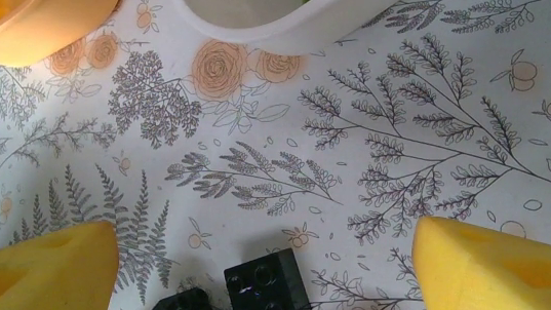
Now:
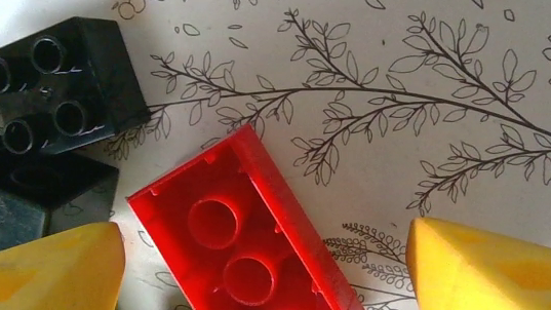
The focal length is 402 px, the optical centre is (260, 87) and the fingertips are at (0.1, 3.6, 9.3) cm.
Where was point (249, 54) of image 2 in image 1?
[371, 274]
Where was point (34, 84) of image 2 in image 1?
[252, 289]
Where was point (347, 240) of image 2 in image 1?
out of view
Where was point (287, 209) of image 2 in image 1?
out of view
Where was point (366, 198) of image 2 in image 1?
out of view
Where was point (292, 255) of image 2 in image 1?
out of view
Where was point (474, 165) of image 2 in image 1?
out of view
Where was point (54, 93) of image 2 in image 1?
[262, 295]
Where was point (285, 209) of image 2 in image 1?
out of view
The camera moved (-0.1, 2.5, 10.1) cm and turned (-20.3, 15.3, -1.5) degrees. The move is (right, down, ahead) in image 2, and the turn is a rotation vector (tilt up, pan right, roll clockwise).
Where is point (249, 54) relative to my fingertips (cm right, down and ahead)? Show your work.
Match in image 1: (371, 274)
Lens distortion: small
Without the rotation = (371, 274) rotated by (20.3, -15.3, 1.5) degrees = (253, 117)
Disparity in y = 117 − 54 = 63 px
Pixels from centre = 117 − 87 = 30 px
Depth = (focal length × move down − pixels from centre × move ahead) / disparity = (402 × 2.5 − 30 × 10.1) / 63 = (1005 − 303) / 63 = 702 / 63 = 11.1 cm
Right of the camera = (x − centre x) × depth / focal length = (249 − 260) × 11.1 / 402 = -0.3 cm
Down from the camera = (y − centre y) × depth / focal length = (54 − 87) × 11.1 / 402 = -0.9 cm
From the fingertips = (right, down, depth) − fingertips = (-0.3, -0.9, 11.1) − (0.1, 3.6, 9.3) = (-0.4, -4.5, 1.8) cm
If I closed now, would that point be between the fingertips? no
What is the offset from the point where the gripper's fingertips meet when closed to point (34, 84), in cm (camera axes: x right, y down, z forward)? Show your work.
Match in image 1: (252, 289)
Lens distortion: small
Without the rotation = (252, 289) rotated by (20.3, -15.3, 1.5) degrees = (144, 134)
Disparity in x = 144 − 34 = 110 px
Pixels from centre = 144 − 260 = -116 px
Depth = (focal length × move right − pixels from centre × move ahead) / disparity = (402 × (-0.1) − (-116) × 10.1) / 110 = (-40.2 − (-1171.6)) / 110 = 1131.4 / 110 = 10.3 cm
Right of the camera = (x − centre x) × depth / focal length = (34 − 260) × 10.3 / 402 = -5.8 cm
Down from the camera = (y − centre y) × depth / focal length = (84 − 87) × 10.3 / 402 = -0.1 cm
From the fingertips = (right, down, depth) − fingertips = (-5.8, -0.1, 10.3) − (0.1, 3.6, 9.3) = (-5.9, -3.7, 1.0) cm
If I closed now, would that point be between the fingertips? no
